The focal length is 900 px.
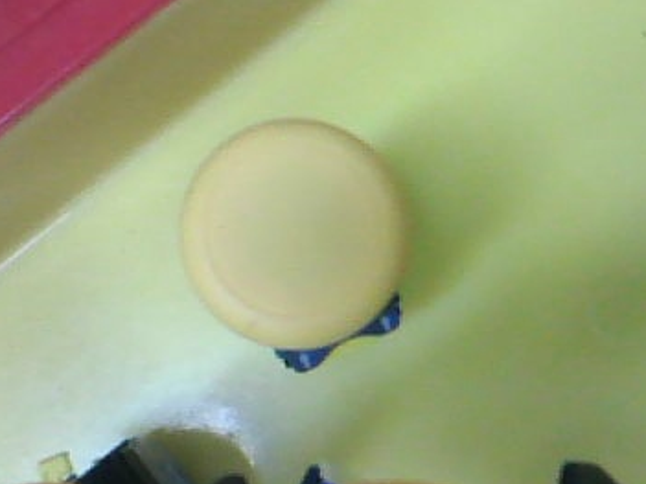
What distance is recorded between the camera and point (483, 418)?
22.0cm

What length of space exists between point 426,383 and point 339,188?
0.09 meters

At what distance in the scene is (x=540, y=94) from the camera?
0.23 m

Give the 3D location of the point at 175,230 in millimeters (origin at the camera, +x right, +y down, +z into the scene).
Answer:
(-36, -3, 229)

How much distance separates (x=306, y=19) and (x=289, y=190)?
0.316 feet

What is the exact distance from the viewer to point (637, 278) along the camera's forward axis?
223 mm

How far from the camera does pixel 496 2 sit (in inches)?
9.27

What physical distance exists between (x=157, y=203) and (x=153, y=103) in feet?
0.08

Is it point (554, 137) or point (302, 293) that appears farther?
point (554, 137)

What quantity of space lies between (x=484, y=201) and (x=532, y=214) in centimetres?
1.3

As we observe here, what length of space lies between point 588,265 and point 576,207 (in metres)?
0.01

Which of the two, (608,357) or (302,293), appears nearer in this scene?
(302,293)

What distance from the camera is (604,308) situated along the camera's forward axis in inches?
8.76

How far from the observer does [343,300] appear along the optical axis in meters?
0.15

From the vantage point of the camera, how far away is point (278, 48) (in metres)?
0.23

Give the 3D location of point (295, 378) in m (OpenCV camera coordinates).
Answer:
(-0.007, 0.034, 0.223)

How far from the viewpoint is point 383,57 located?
0.769ft

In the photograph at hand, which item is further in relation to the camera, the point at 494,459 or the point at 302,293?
the point at 494,459

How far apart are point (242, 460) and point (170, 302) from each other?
4.3 cm

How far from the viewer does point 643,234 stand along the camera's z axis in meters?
0.23

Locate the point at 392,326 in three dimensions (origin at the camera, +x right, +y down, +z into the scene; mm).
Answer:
(14, 17, 186)
